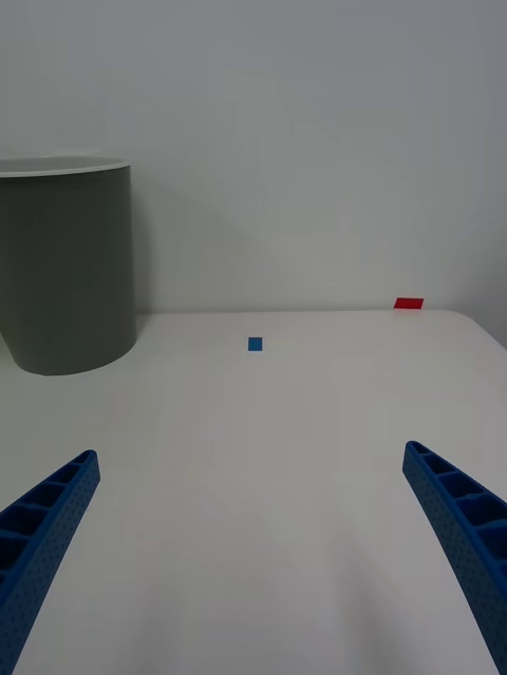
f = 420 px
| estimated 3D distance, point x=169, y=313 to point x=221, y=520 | 42.0 cm |
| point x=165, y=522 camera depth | 32.7 cm |
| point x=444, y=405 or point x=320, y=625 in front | point x=320, y=625 |
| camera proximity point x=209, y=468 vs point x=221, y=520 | point x=221, y=520 |
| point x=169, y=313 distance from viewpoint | 68.4 cm |
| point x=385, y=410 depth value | 42.7 cm |
